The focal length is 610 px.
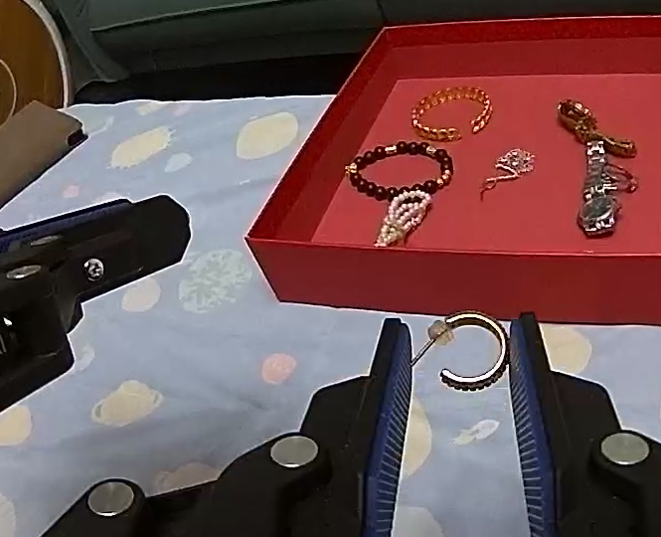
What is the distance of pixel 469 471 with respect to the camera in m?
0.24

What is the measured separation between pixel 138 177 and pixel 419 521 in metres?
0.37

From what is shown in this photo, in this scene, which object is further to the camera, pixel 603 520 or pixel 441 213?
pixel 441 213

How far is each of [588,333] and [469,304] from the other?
59 millimetres

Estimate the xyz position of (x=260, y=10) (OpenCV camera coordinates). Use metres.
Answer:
(-0.138, -0.452, 1.025)

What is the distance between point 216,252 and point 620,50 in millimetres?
319

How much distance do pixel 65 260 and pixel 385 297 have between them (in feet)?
0.68

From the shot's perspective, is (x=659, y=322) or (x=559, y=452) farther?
(x=659, y=322)

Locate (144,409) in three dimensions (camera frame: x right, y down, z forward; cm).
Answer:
(-10.4, 7.9, 32.2)

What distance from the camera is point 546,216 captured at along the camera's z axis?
0.33 metres

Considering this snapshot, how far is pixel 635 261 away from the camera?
0.23 m

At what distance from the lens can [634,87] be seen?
38.5 centimetres

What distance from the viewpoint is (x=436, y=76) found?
46.2 centimetres

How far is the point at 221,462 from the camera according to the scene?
0.28 metres

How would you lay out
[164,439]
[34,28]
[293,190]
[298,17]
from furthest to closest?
[34,28], [298,17], [293,190], [164,439]

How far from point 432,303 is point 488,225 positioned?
71mm

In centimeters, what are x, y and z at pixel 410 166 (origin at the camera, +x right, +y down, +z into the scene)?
(5.2, -6.7, 39.8)

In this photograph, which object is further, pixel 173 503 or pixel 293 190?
pixel 293 190

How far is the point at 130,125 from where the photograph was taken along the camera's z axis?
1.893 ft

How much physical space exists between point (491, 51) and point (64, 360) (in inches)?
16.27

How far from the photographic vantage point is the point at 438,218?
357mm

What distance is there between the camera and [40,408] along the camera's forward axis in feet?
1.12

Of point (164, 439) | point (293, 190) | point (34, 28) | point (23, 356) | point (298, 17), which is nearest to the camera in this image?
point (23, 356)
